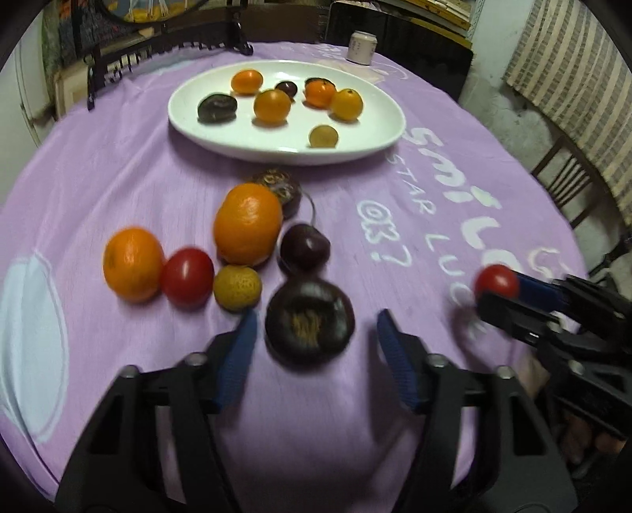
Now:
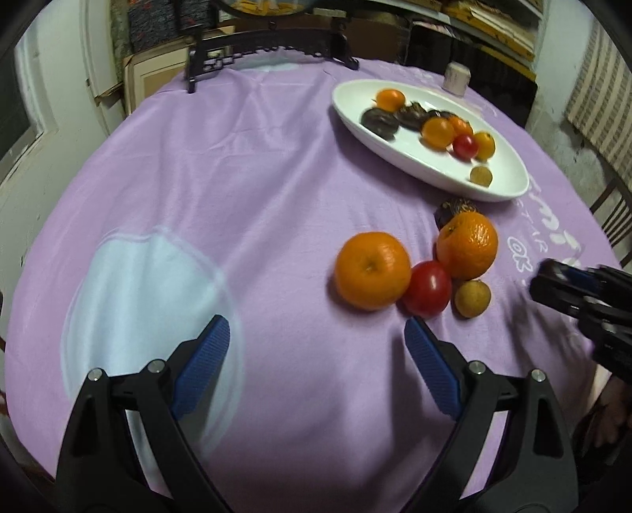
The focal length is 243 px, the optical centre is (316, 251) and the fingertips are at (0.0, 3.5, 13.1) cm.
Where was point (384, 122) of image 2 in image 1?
[218, 107]
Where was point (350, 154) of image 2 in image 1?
[180, 148]
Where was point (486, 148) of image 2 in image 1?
[346, 106]
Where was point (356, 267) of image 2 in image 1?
[106, 263]
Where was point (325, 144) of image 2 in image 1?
[153, 145]
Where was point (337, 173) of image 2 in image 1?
[158, 171]
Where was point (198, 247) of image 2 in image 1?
[49, 260]
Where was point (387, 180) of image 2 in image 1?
[207, 166]
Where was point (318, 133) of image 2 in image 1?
[153, 135]
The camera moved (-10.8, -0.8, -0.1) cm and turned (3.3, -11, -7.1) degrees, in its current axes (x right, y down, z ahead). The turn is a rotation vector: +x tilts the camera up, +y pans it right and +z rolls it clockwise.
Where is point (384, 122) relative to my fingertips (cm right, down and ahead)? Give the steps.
Same point in image 1: (218, 107)
Lens distortion: too large to triangulate
Estimated depth ≈ 20.8 cm
Right of the camera ≈ 6.7 cm
Down from the camera ≈ -12.6 cm
From the fingertips = (right, down, depth) - fingertips = (6.7, -12.6, 20.8) - (0.0, 3.5, 13.1) = (6.7, -16.1, 7.7) cm
Between the fingers? no
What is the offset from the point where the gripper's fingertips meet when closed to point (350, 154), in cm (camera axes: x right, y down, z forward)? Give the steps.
Same point in image 1: (180, 148)
Lens distortion: too large to triangulate
Estimated depth ≈ 21.2 cm
Right of the camera ≈ 3.2 cm
Down from the camera ≈ -9.0 cm
From the fingertips = (right, down, depth) - fingertips = (3.2, -9.0, 21.2) - (0.0, 3.5, 13.1) = (3.2, -12.5, 8.1) cm
Between the fingers? no
